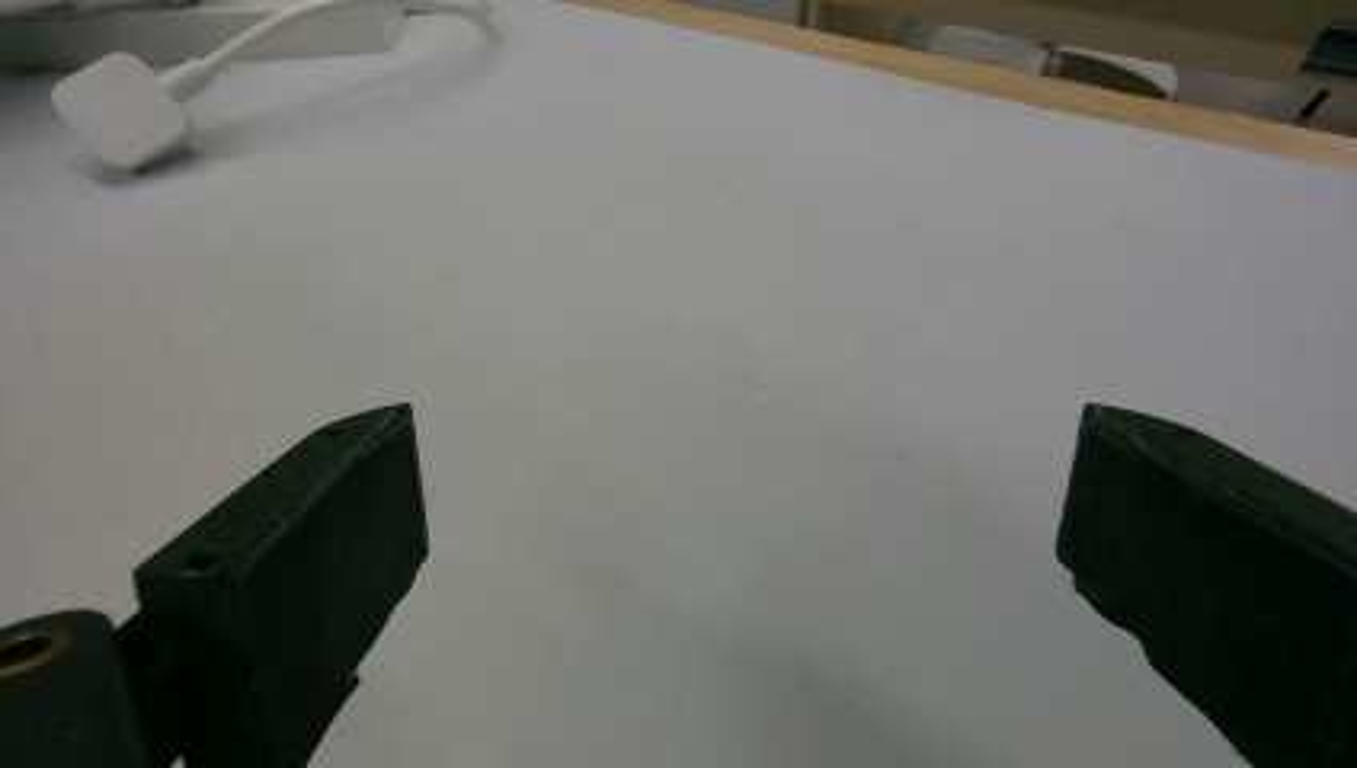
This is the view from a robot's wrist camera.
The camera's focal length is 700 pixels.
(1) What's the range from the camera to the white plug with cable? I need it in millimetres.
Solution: 271 mm
